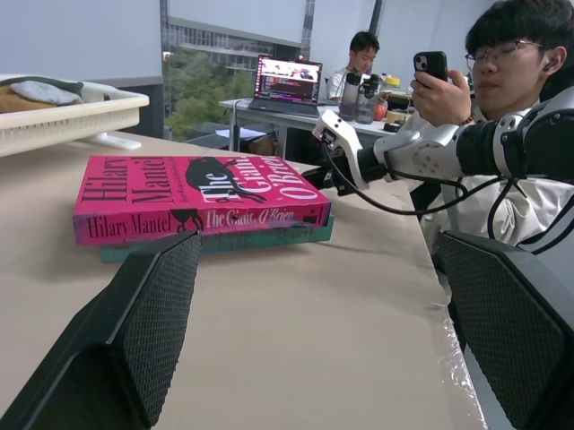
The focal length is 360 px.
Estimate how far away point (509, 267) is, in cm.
7.1
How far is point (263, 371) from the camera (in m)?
0.237
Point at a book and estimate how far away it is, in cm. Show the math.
Position in the image: (134, 199)
Opposite edges: (76, 200), (328, 200)
Apparent span = 328 - 76 = 252 px
Actual span ≈ 22.8 cm
Depth = focal length * actual span / apparent span = 360 * 22.8 / 252 = 32.6 cm
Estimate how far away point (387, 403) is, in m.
0.226
